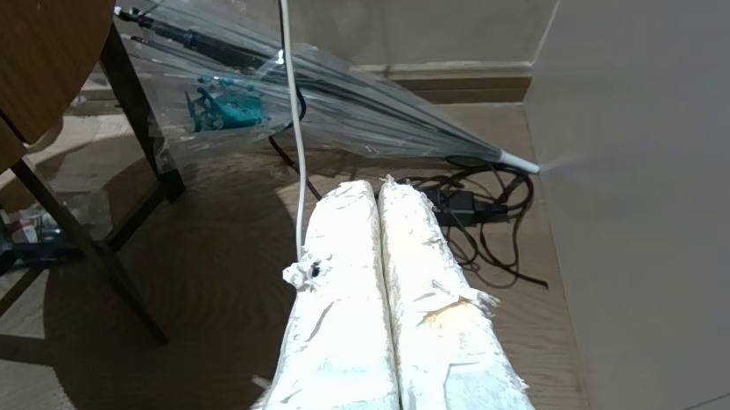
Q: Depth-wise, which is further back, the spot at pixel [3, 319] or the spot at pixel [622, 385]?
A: the spot at pixel [3, 319]
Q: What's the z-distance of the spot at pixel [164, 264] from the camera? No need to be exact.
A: 77 cm
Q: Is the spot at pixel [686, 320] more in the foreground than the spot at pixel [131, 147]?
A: yep
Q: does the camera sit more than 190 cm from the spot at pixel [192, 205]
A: nope
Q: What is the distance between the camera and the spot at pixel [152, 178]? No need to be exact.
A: 85 cm
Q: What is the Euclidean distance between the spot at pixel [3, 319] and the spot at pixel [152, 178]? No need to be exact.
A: 29 cm
